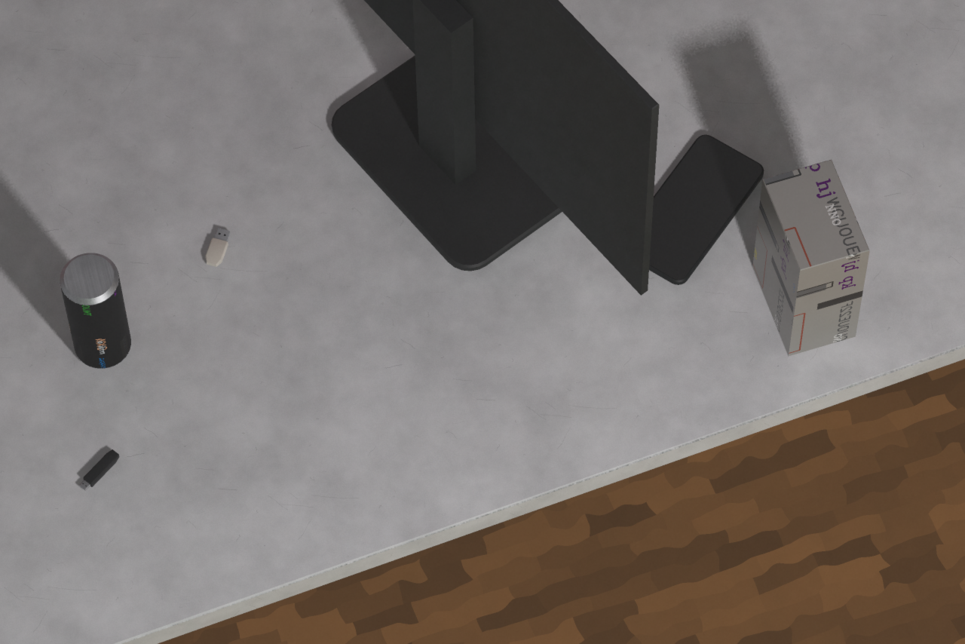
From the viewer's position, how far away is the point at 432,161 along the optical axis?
3682mm

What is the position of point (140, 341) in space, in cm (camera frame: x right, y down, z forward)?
(-31.7, 1.9, 360.6)

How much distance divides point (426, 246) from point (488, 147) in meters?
0.118

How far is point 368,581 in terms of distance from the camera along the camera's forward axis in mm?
4426

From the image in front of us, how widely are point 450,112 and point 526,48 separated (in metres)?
0.198

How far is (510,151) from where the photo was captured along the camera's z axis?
3571 mm

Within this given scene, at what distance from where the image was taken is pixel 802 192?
3.482m

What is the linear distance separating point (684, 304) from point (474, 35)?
34.4 cm

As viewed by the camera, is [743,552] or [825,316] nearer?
[825,316]

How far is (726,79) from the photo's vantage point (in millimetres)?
3733

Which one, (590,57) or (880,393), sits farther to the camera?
(880,393)

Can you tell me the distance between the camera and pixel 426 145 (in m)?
3.671

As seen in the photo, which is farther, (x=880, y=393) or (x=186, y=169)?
(x=880, y=393)

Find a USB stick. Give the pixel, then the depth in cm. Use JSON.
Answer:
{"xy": [217, 247], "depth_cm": 364.3}

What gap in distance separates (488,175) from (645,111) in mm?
461

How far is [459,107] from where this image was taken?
11.655 feet

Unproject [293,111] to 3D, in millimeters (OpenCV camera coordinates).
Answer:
(-181, -201, 3720)

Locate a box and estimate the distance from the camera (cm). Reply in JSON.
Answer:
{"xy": [810, 257], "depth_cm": 345.1}

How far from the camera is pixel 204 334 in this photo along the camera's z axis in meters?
3.609
